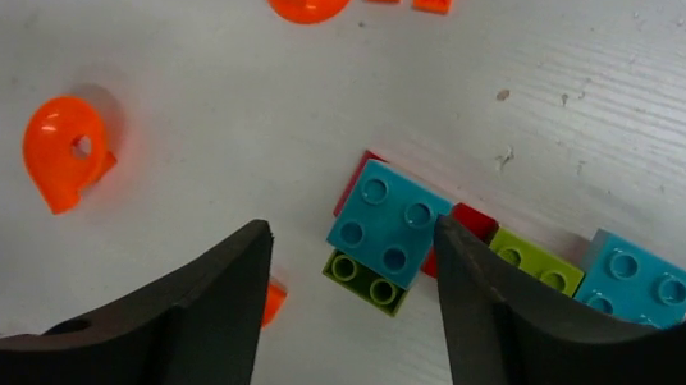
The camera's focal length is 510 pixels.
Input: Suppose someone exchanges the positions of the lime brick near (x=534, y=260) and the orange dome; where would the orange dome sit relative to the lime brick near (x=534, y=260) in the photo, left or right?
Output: right
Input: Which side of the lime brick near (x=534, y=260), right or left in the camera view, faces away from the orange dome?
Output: right
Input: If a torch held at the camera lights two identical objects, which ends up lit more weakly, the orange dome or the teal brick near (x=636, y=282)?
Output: the orange dome
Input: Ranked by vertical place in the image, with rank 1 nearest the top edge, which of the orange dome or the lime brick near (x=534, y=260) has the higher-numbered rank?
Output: the lime brick
